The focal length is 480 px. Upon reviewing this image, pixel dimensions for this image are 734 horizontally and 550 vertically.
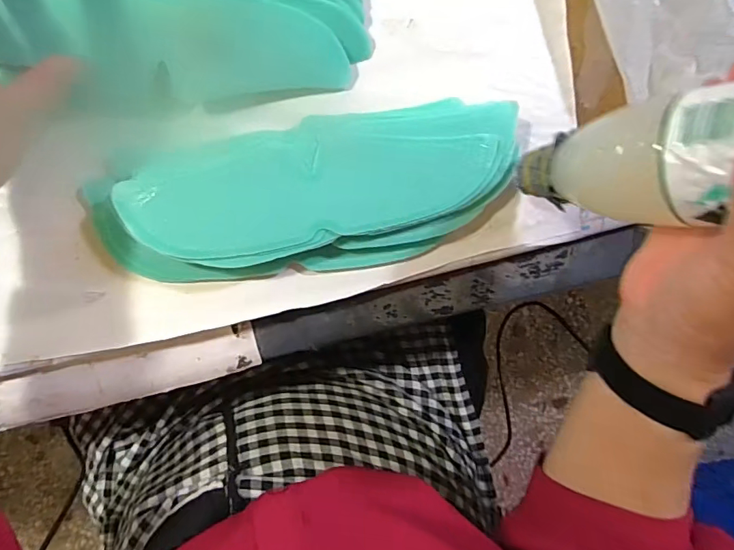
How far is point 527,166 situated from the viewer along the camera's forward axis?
318mm

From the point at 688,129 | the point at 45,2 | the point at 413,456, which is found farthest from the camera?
the point at 413,456

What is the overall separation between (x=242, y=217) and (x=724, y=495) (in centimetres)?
135.1

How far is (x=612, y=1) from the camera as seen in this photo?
323 millimetres

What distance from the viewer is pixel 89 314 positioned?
310mm

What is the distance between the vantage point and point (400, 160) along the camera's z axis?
0.311 meters

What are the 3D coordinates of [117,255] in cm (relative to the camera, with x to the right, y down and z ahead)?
(-17.0, -1.3, 30.7)

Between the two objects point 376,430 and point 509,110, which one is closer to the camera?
point 509,110

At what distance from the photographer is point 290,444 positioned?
37.7 centimetres

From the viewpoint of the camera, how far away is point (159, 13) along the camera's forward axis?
274 mm

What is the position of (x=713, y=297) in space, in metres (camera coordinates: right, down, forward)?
(0.151, 0.010, 0.230)

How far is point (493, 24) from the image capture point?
0.343m

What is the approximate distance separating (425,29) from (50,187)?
0.918ft

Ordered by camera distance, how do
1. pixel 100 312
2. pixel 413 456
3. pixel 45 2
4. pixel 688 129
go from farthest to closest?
pixel 413 456
pixel 100 312
pixel 45 2
pixel 688 129

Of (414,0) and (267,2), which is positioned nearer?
(267,2)

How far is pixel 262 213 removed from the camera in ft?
0.988

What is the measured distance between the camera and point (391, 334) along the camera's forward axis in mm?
517

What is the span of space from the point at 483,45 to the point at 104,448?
0.485 m

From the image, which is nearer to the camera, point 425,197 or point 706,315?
point 706,315

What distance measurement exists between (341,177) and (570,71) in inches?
7.23

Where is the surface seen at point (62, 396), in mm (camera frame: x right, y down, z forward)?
(-222, 89, 328)

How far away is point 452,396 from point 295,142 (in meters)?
0.325

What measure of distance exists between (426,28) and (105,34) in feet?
0.696
